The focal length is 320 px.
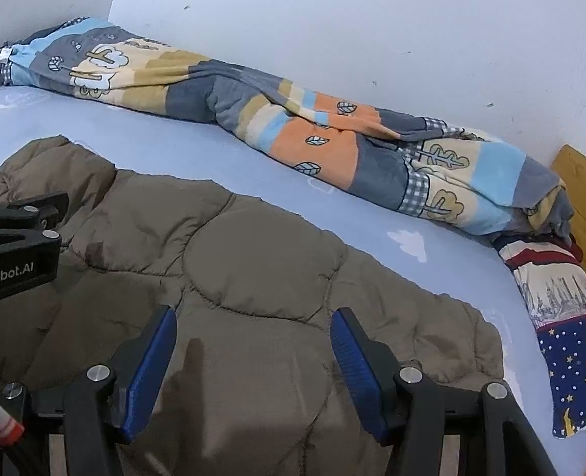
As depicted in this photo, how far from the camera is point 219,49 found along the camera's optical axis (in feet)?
3.179

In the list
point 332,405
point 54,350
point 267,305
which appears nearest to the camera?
point 54,350

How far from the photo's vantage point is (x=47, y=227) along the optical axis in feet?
0.402

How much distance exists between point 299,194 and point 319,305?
39.6 centimetres

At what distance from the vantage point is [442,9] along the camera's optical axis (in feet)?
2.541

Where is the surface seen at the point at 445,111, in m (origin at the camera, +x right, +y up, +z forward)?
(0.575, 0.452, 0.983)

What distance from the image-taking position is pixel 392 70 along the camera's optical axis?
93.8 centimetres

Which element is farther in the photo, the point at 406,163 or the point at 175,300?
the point at 406,163

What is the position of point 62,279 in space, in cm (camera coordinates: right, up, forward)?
(-13.8, -2.6, 15.0)

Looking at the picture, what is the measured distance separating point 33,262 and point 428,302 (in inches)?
10.50

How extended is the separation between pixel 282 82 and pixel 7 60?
79.2cm

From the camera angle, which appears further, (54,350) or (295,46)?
(295,46)

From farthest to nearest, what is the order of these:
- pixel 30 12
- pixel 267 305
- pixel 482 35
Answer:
1. pixel 482 35
2. pixel 30 12
3. pixel 267 305

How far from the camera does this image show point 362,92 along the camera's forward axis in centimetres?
100.1

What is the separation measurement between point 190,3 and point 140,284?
1176 mm

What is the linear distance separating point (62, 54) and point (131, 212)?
0.747 m

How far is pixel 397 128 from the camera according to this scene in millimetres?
724

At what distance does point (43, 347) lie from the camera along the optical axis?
11.3cm

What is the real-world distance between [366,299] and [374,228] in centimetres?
38.2

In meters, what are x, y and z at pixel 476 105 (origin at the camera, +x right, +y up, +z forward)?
(0.701, 0.478, 0.944)

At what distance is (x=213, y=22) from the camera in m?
0.912

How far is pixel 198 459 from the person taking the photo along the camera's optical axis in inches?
4.31

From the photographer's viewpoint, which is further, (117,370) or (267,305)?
(267,305)
